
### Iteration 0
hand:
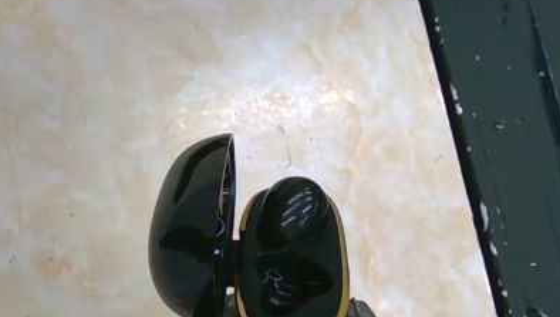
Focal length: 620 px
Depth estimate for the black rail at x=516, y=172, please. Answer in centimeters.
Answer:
Approx. 33.2 centimeters.
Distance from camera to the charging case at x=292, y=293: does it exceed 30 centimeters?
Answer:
No.
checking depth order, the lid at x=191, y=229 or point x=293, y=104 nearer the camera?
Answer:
The lid at x=191, y=229.
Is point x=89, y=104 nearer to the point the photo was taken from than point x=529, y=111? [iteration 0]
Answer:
Yes.
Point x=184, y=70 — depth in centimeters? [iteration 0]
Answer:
Approx. 30.0 centimeters.

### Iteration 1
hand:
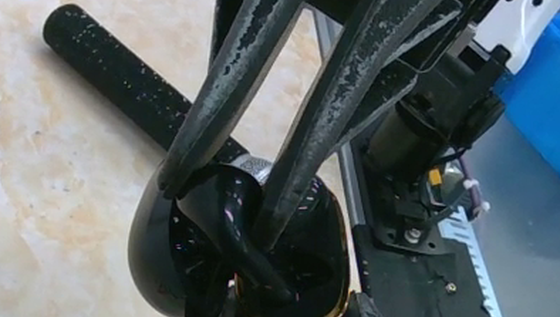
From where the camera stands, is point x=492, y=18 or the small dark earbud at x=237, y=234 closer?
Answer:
The small dark earbud at x=237, y=234.
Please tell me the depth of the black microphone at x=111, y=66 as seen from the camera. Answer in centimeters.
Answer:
Approx. 46.8 centimeters.
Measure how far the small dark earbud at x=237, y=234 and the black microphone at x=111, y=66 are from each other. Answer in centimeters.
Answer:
Approx. 38.8 centimeters.

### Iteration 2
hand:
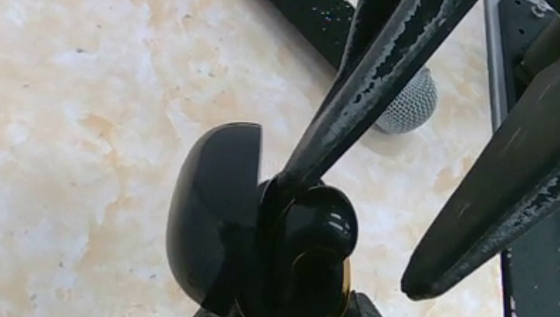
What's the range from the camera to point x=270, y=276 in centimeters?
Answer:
Approx. 11.2 centimeters.
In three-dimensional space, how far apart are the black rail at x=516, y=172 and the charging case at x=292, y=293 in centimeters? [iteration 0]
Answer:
Approx. 25.2 centimeters.
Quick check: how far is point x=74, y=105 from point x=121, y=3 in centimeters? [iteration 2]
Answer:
Approx. 9.5 centimeters.

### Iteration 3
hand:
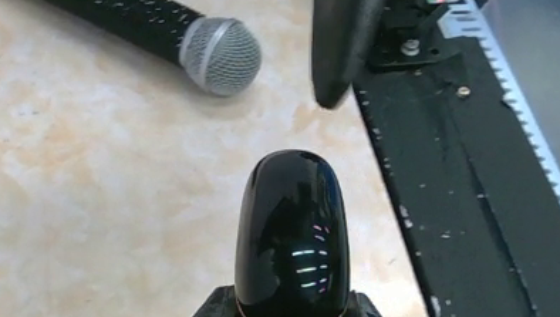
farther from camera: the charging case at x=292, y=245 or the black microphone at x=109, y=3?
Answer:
The black microphone.
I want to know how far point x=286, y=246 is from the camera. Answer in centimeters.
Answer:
Approx. 11.5 centimeters.
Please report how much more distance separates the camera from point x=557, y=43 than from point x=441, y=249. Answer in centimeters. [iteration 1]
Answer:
Approx. 16.9 centimeters.
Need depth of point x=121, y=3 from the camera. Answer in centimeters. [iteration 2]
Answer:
Approx. 43.1 centimeters.
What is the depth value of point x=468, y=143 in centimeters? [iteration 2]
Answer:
Approx. 46.8 centimeters.
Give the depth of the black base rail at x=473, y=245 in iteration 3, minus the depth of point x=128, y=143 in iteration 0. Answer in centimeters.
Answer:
11.2 centimeters.
